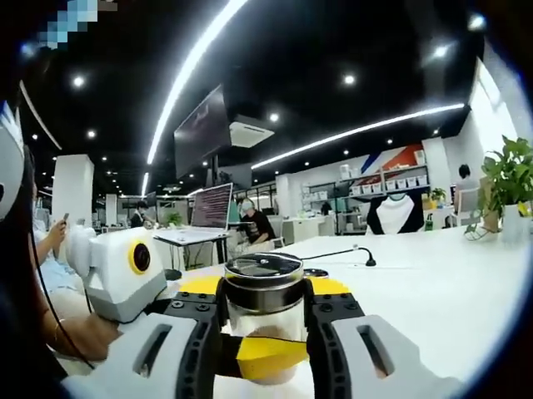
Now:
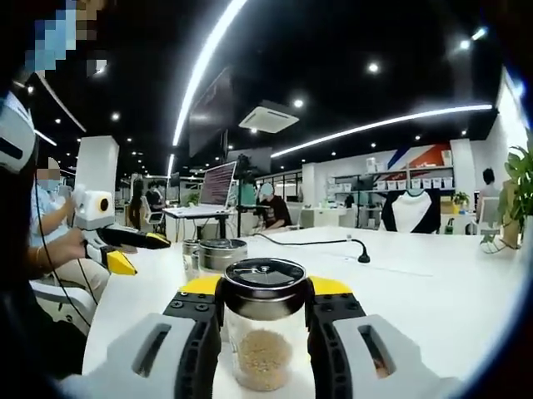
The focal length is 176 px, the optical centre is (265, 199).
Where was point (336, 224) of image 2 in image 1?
[316, 232]
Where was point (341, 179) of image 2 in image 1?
[315, 188]
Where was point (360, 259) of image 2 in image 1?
[367, 264]
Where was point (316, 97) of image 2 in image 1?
[291, 110]
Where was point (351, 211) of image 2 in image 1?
[329, 218]
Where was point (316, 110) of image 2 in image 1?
[291, 123]
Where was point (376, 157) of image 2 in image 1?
[349, 163]
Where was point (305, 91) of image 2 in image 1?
[280, 104]
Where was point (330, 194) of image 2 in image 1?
[305, 203]
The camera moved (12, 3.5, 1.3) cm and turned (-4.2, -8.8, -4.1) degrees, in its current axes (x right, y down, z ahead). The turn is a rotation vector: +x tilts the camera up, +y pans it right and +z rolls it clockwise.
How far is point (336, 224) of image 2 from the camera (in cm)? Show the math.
Same point in image 1: (316, 232)
Lens distortion: small
Corrected for the turn = (316, 232) rotated by (4.2, 8.8, 4.1) degrees = (344, 225)
Shift in x = 344 - 336 = 8 px, too small to triangulate
Depth ≈ 343.5 cm
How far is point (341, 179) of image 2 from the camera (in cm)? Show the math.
Same point in image 1: (315, 188)
Lens distortion: too large to triangulate
Depth ≈ 542.6 cm
